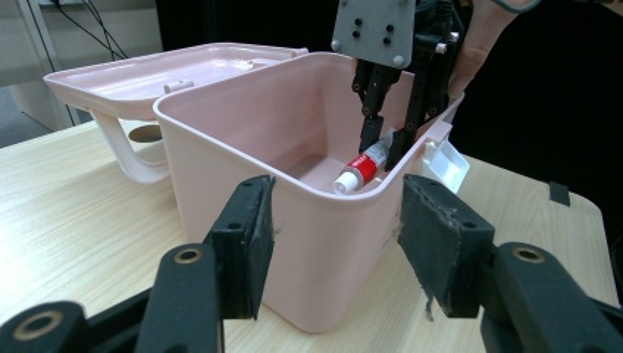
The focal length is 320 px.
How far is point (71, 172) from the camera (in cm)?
33.6
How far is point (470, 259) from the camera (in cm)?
6.8
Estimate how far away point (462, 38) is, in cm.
22.2
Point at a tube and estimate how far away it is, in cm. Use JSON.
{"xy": [360, 168], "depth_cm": 25.0}
